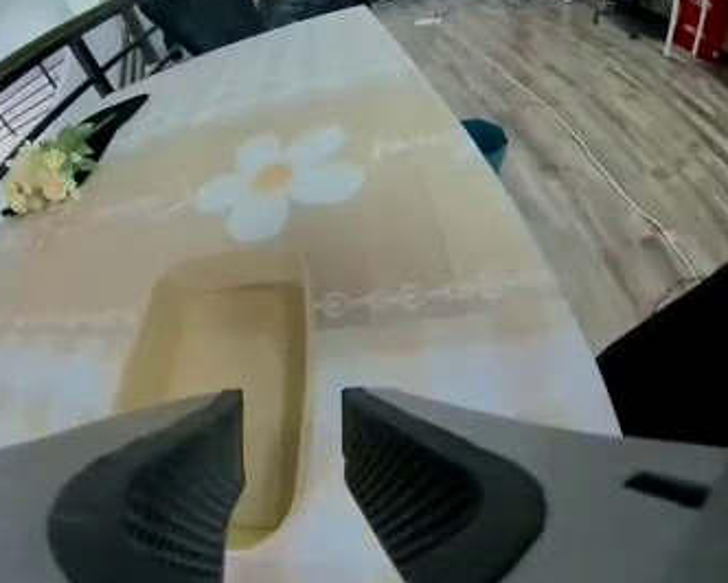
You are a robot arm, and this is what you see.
**What depth does the camera see the container seen at (229, 353) at?
A. 34.3 centimeters
B. 22.2 centimeters
C. 52.9 centimeters**
B

**Between the spot at (389, 156) and the container seen at (229, 353), how far is it?
A. 43.9 centimeters
B. 85.8 centimeters
C. 22.4 centimeters**
C

**Depth of the spot at (389, 156) from the viewer?
A. 57.0 centimeters
B. 30.1 centimeters**
B

**distance from camera to the spot at (542, 25)?
A. 210.8 centimeters
B. 332.1 centimeters
C. 84.9 centimeters
D. 133.8 centimeters**
A

**depth check: the spot at (452, 7) vs the spot at (406, 233), which is farther
A. the spot at (406, 233)
B. the spot at (452, 7)**
B

**Is the spot at (544, 60) less than 140 centimeters out from the lens?
A. Yes
B. No**
B

